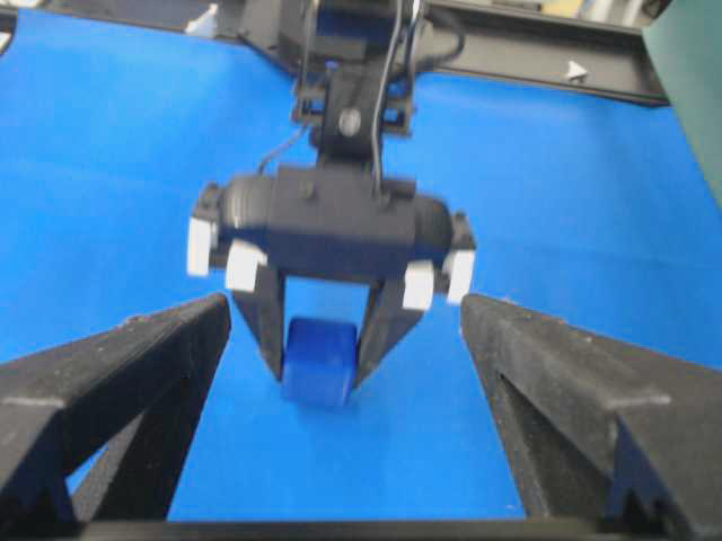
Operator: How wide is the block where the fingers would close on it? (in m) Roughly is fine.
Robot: 0.04 metres.
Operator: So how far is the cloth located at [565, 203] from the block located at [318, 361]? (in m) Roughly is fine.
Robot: 0.34 metres.
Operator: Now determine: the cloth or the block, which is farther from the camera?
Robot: The cloth.
